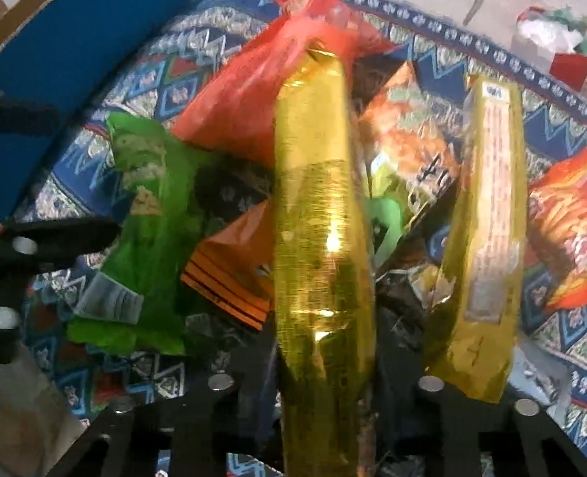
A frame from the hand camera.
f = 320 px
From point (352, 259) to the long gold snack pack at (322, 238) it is 1.1 centimeters.
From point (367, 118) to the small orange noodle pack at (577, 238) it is 13.3 centimeters.
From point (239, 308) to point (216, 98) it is 11.8 centimeters.
